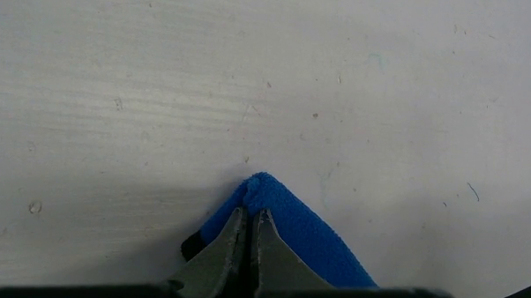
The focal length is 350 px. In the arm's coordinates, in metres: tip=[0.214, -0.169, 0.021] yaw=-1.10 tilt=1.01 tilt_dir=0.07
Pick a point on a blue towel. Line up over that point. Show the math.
Blue towel: at (303, 230)
Going straight down, the gripper lands at: (236, 211)
Error right in the image ~ 0.025 m
Error up in the image ~ -0.009 m
Image right, in the arm's axes = (cos(yaw), sin(yaw)) = (cos(-1.10), sin(-1.10)) = (0.454, -0.891)
Image up, in the arm's axes = (-sin(yaw), cos(yaw)) = (0.891, 0.454)
Move = error right * image right + error up * image up = 0.025 * (0.454, -0.891) + (-0.009) * (0.891, 0.454) = (0.003, -0.026) m
New position = tip + move = (0.214, -0.169) + (0.003, -0.026) = (0.217, -0.195) m
Distance to move = sqrt(0.003**2 + (-0.026)**2) = 0.026 m
Lined up before moving (within 0.02 m)? 0.026 >= 0.02, so no
